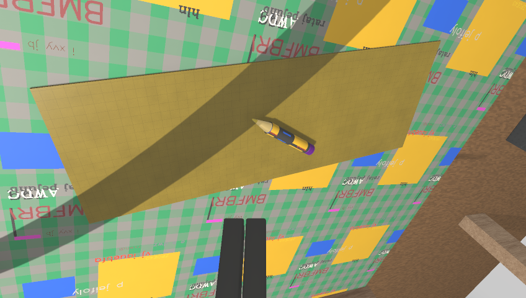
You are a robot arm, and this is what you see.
How far forward along the gripper's axis does the marker sit relative to the gripper's fingertips? 27.4 cm
Side offset from my fingertips to the marker? 4.1 cm right
left or right of the jaws: point (100, 48) left
How far ahead of your fingertips is point (171, 106), counting only the way the gripper faces? 24.1 cm
Can you see if point (17, 54) is left of the fingertips? Answer yes or no. yes
Left or right: which way must the jaws travel to line up with point (171, 106)? left
